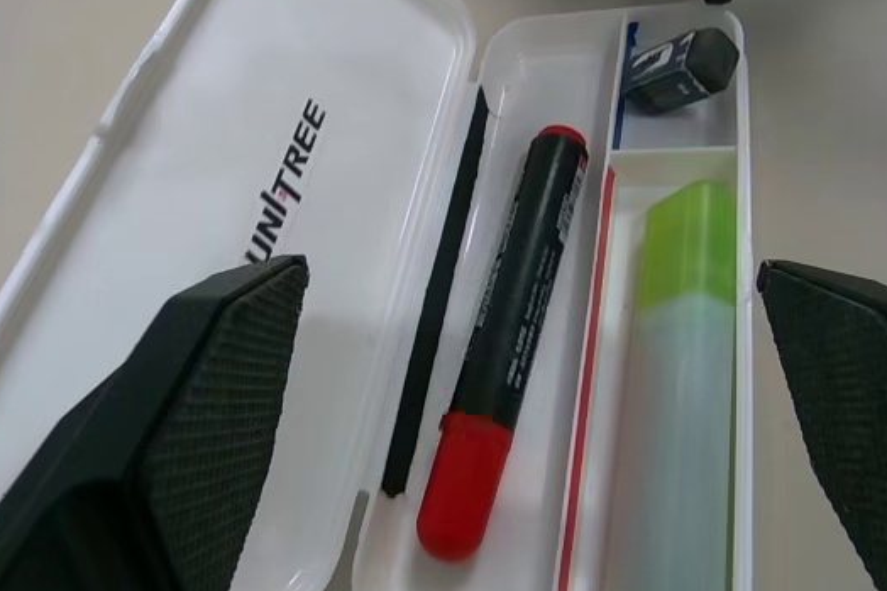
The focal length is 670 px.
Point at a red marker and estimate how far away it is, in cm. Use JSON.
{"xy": [506, 331], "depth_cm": 15.7}
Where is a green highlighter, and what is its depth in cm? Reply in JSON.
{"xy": [677, 395], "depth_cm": 13.9}
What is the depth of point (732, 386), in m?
0.14
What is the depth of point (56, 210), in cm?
11.5
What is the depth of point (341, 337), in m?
0.16
